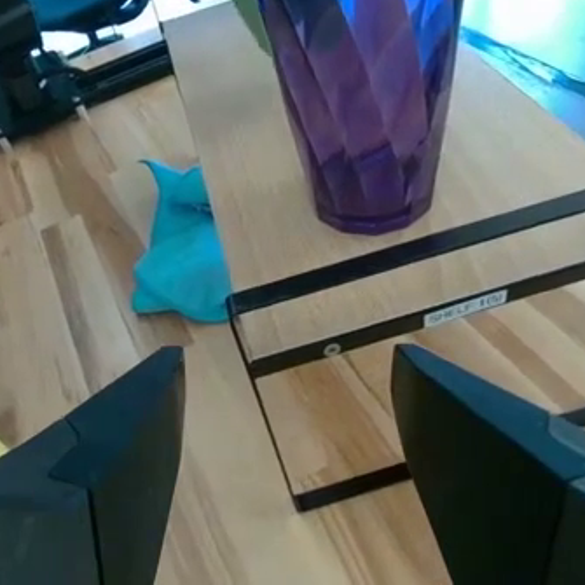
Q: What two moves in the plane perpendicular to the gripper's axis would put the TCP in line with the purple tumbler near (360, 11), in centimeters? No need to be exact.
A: right 3, then up 7
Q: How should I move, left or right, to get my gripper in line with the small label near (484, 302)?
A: right
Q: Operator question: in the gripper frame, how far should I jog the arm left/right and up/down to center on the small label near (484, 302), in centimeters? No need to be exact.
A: right 9, then down 4
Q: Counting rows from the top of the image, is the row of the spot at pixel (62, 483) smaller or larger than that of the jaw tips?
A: larger
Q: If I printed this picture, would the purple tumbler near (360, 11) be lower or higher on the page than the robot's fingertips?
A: higher
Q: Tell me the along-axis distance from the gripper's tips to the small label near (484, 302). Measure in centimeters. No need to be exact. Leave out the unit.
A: 13
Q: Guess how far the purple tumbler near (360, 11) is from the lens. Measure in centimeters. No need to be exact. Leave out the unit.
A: 20
